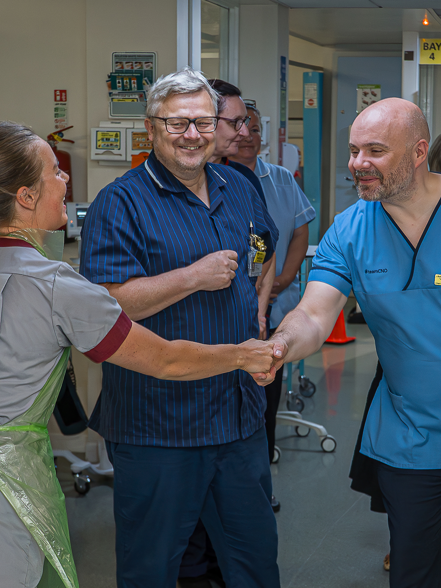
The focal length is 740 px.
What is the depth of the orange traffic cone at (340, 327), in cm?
709.4
